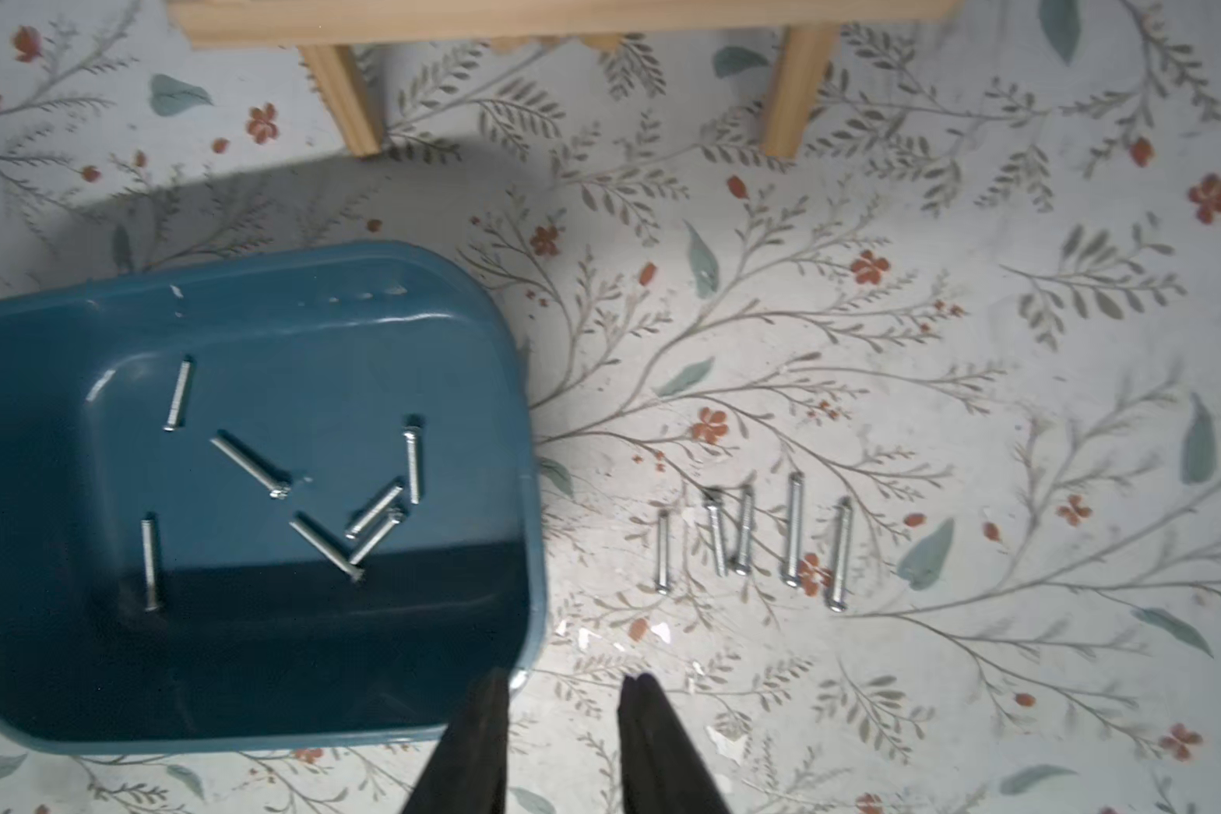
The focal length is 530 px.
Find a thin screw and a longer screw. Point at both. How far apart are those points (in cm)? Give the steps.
Thin screw: pixel (241, 458), depth ≈ 25.3 cm
Longer screw: pixel (796, 481), depth ≈ 23.2 cm
Difference in the image plane ≈ 25.8 cm
Depth difference = 25.3 − 23.2 = 2.1 cm
Total distance = √(difference in the image plane² + depth difference²) = √(25.8² + 2.1²) = 25.9 cm
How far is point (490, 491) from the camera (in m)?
0.245
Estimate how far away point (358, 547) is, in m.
0.250
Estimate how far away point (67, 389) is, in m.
0.249
